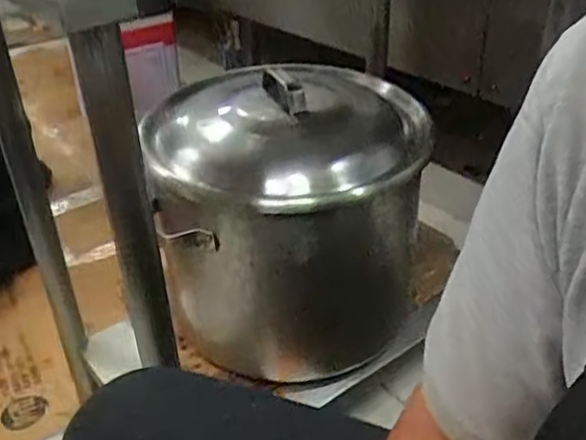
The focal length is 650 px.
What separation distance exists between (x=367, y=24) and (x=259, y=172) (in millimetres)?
979

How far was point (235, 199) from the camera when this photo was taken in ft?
2.458

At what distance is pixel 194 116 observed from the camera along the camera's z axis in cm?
97.2

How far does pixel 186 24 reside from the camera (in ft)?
5.236

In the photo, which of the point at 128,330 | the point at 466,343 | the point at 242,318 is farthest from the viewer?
the point at 128,330

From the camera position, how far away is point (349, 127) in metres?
0.877

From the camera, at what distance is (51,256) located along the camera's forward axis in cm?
86.4

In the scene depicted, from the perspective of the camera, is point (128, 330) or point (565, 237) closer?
point (565, 237)

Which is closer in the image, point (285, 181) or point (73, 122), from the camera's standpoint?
point (285, 181)

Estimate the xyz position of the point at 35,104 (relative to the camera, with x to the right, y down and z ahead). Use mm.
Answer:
(-945, -423, 2396)

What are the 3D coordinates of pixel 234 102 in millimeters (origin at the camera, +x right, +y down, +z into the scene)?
(-84, -169, 936)

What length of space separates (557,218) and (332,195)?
51.0 centimetres

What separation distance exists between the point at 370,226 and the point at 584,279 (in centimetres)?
57.7

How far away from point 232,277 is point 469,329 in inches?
20.69

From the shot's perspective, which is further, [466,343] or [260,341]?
[260,341]

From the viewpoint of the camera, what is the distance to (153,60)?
5.690 feet

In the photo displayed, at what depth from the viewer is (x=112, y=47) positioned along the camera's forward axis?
0.520 m

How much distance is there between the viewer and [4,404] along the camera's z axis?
1.038m

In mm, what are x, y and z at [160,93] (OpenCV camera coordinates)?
(-387, -371, 1916)

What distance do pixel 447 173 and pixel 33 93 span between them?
168.7cm

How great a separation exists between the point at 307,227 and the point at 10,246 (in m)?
0.773

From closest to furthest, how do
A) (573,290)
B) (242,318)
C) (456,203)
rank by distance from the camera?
(573,290), (242,318), (456,203)

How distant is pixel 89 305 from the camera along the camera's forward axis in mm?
1418
